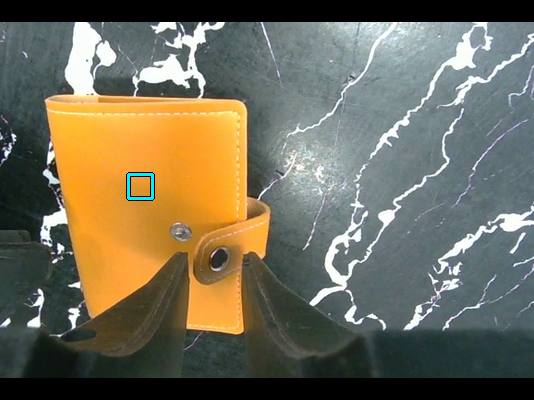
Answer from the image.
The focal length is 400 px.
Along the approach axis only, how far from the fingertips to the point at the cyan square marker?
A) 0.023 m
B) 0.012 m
A) 0.023 m
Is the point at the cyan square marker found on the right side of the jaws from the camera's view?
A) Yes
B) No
B) No
